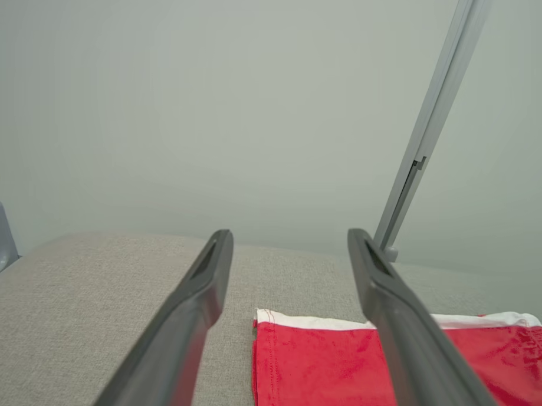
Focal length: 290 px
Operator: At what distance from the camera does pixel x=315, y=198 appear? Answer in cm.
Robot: The camera is 70.3 centimeters from pixel x=315, y=198.
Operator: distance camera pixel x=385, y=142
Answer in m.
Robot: It's about 0.651 meters away.
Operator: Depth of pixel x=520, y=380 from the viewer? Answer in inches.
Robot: 9.6 inches from the camera.
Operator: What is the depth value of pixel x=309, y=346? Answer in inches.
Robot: Around 10.9 inches.
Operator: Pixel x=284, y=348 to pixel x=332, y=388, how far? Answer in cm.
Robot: Around 5.6 centimeters, point to point.
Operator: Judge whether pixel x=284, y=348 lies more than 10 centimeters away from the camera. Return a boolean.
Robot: true
